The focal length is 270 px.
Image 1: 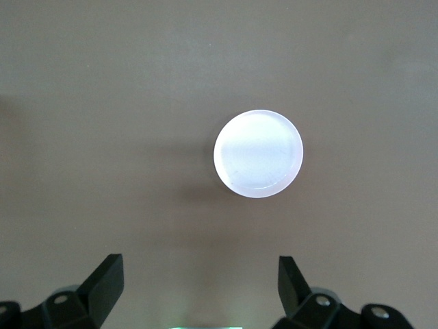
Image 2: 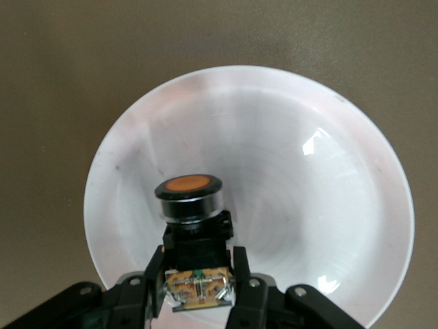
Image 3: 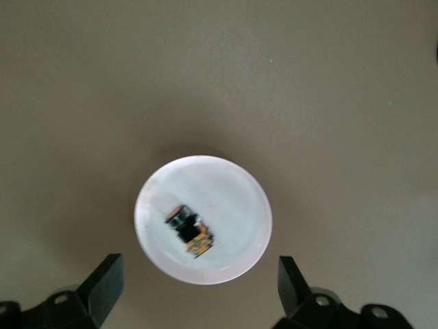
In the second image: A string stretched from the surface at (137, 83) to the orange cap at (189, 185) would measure 7.3 cm.
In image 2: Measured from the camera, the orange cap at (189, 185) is 13.3 cm away.
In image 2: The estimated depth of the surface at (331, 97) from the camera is 13.7 cm.
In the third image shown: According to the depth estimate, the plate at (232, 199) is 36.3 cm from the camera.
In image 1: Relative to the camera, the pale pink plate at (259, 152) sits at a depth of 55.8 cm.
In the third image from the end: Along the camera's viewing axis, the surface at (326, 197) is 59.2 cm out.
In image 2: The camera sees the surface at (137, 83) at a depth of 15.8 cm.
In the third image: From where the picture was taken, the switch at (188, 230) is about 35.1 cm away.
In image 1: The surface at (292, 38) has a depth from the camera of 51.1 cm.
